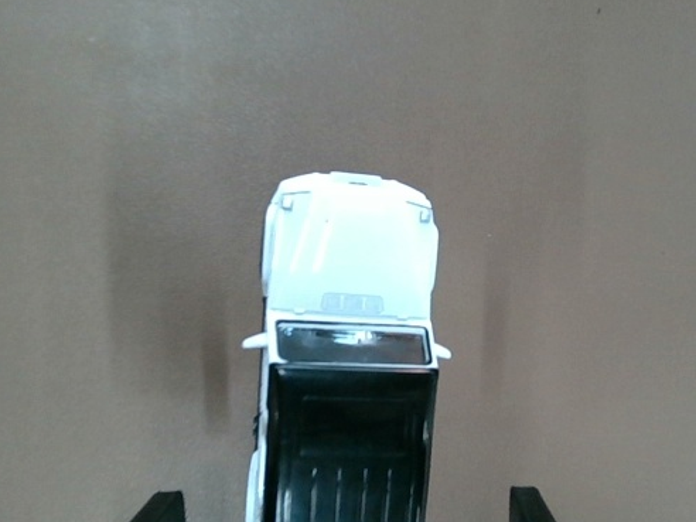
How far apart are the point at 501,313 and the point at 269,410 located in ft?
0.308

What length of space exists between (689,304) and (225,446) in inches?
6.97

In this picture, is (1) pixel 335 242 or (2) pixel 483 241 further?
(2) pixel 483 241

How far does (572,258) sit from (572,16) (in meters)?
0.083

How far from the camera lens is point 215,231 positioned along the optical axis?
0.177m

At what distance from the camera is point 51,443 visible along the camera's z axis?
17.3cm

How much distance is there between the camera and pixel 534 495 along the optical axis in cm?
13.6

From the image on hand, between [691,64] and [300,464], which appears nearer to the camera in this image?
[300,464]

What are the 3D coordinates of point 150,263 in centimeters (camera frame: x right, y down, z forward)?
(-6.1, 0.1, 17.5)

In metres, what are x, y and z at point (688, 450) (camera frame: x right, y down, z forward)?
(0.134, 0.074, 0.202)

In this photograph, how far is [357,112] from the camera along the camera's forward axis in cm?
18.1

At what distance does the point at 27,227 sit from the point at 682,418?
238 mm

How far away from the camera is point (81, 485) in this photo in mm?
175

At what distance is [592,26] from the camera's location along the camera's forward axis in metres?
0.189

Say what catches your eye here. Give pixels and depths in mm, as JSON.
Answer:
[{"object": "jeep", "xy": [347, 374], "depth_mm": 134}]

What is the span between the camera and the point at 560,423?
0.638ft

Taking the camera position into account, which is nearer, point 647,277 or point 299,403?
point 299,403

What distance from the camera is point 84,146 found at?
171 mm
